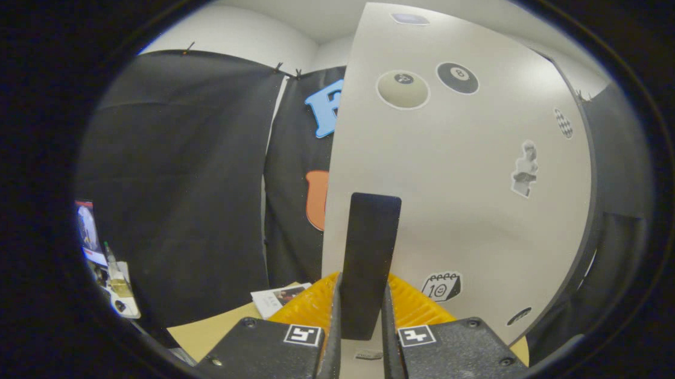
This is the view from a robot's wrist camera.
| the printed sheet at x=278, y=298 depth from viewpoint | 21 inches |
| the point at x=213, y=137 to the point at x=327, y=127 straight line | 23 inches |
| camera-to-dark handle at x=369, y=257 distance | 5 inches |
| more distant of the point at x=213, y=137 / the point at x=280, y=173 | The point at x=280, y=173 |
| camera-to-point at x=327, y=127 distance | 37 inches |
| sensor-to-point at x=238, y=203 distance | 36 inches |
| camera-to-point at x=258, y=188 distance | 39 inches |
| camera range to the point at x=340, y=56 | 49 inches |
